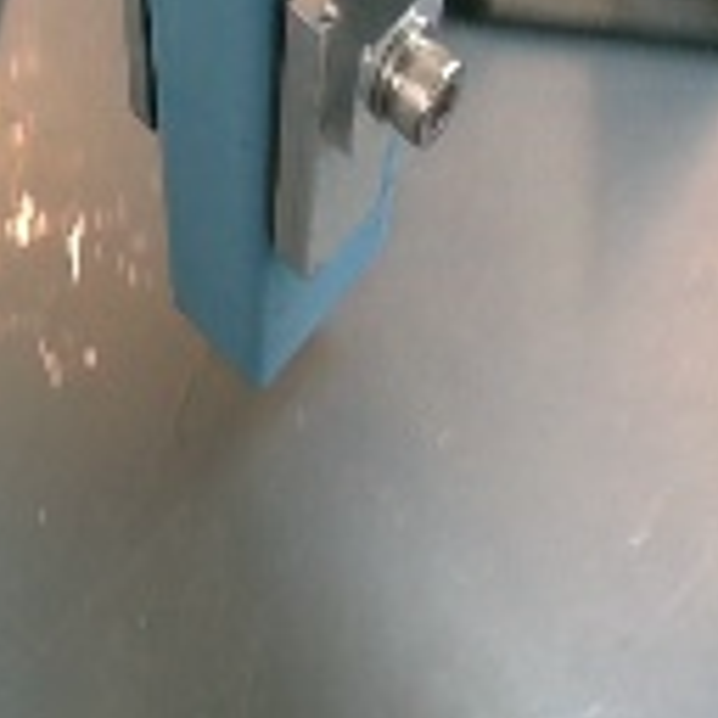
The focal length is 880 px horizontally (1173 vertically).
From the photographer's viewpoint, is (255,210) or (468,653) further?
(468,653)

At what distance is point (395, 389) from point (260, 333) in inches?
2.02

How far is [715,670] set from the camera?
0.194 meters

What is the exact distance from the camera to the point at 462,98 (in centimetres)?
25.2

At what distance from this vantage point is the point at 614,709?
18.7cm

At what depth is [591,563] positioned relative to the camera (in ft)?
0.654

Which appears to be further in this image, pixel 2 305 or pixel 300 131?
pixel 2 305

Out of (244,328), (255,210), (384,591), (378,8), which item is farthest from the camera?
(384,591)

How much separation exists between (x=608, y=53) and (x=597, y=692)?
14.4 cm

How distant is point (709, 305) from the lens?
233 mm

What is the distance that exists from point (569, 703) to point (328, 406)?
68 millimetres

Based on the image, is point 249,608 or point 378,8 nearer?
point 378,8

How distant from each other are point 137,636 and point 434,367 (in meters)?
0.084

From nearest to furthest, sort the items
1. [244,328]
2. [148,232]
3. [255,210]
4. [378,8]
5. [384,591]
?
1. [378,8]
2. [255,210]
3. [244,328]
4. [384,591]
5. [148,232]

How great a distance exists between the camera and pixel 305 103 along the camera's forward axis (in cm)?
12.7

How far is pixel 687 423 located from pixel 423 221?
0.233 ft

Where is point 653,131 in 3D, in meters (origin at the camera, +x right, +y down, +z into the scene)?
(0.080, -0.048, 0.257)

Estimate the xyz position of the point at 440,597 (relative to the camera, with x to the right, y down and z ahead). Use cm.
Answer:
(1.6, 3.7, 19.1)

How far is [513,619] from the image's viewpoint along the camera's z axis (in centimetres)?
19.1

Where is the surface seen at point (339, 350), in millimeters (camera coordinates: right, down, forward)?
(-5, -2, 212)

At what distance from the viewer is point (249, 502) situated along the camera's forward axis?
0.632ft

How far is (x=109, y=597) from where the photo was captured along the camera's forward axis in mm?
179
